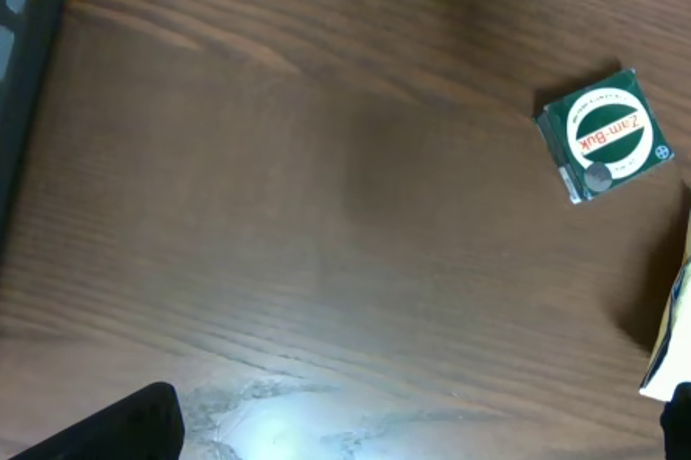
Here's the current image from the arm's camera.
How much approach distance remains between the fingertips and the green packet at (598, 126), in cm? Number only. 23.3
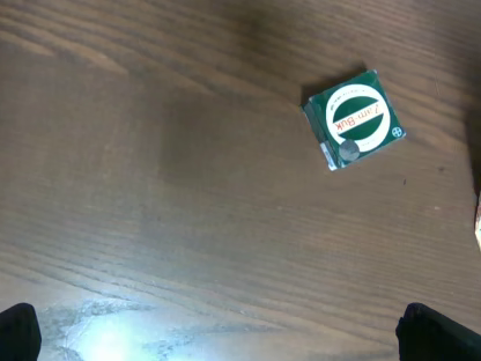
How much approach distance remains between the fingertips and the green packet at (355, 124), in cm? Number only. 22.9
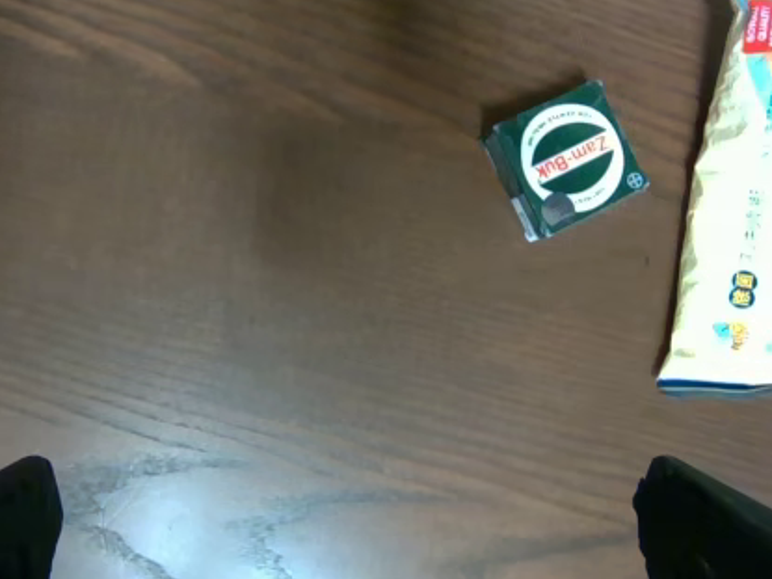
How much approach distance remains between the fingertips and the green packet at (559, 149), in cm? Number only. 23.3
